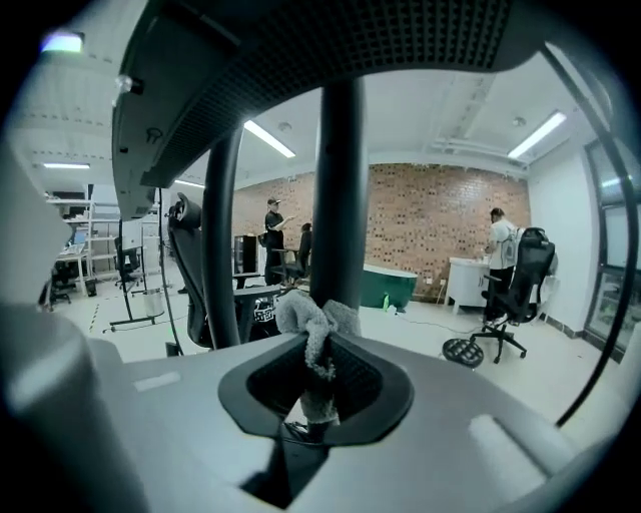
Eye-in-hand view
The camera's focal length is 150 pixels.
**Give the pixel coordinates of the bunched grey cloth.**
column 315, row 323

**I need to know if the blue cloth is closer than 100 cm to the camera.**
There isn't a blue cloth in this view.

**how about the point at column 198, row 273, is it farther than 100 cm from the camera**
no

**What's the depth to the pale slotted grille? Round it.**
I can't tell, because I don't see any pale slotted grille.

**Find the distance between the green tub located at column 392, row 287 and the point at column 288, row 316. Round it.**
220 cm

